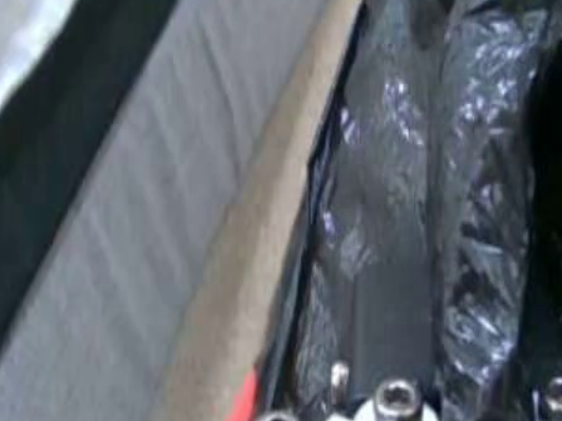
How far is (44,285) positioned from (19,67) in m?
0.110

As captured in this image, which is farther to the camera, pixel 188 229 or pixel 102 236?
pixel 188 229

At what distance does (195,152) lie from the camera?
564 millimetres

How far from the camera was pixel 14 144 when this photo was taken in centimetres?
37.8

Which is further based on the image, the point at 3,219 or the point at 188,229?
the point at 188,229

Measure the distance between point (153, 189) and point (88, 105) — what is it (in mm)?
90

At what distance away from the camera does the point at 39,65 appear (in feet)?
1.288

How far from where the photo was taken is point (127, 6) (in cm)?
46.9

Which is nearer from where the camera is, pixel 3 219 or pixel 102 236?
pixel 3 219

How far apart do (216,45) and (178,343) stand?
0.208 m

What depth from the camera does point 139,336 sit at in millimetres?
507

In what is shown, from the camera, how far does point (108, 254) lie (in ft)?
1.527

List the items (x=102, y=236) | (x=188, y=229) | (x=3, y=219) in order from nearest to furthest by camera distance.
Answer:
(x=3, y=219) < (x=102, y=236) < (x=188, y=229)

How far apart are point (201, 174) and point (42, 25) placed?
228 millimetres

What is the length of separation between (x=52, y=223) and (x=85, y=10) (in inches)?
4.20

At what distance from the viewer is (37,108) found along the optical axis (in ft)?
1.291

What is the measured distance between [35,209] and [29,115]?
0.042 m

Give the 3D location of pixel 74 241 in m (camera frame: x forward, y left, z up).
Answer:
(0.433, 0.134, -0.016)

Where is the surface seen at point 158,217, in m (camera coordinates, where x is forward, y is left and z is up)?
(0.523, 0.096, -0.005)

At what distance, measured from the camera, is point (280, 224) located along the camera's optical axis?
0.637 meters

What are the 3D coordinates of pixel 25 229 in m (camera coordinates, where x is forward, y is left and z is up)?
(0.390, 0.147, -0.009)

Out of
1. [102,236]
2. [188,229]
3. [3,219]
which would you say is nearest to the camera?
[3,219]

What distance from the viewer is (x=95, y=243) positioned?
0.454 m
